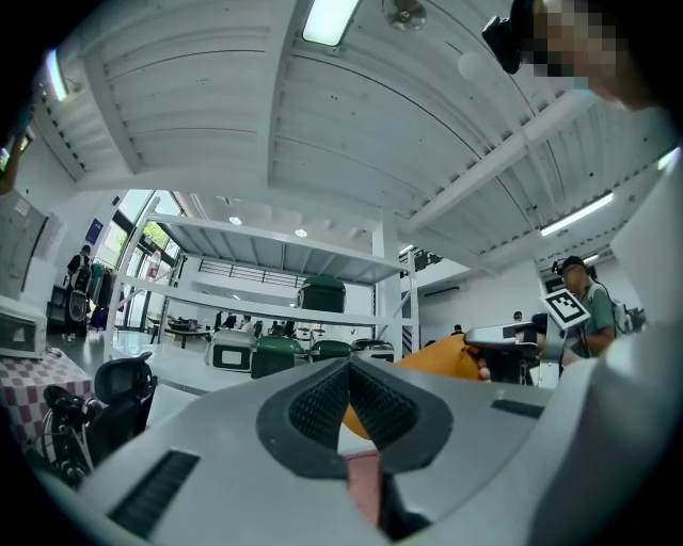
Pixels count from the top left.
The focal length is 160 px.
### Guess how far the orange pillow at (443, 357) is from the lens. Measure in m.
0.19

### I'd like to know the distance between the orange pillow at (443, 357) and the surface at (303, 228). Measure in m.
5.29

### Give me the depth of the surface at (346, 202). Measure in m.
1.81

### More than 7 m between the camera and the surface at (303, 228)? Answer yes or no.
No.

